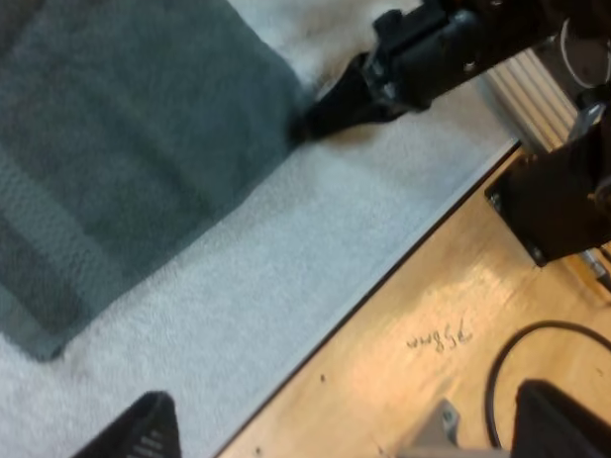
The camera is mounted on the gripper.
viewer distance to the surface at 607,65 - 69.0 centimeters
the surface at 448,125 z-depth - 55.7 centimeters
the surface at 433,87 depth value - 36.6 centimeters
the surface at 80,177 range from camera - 39.2 centimeters
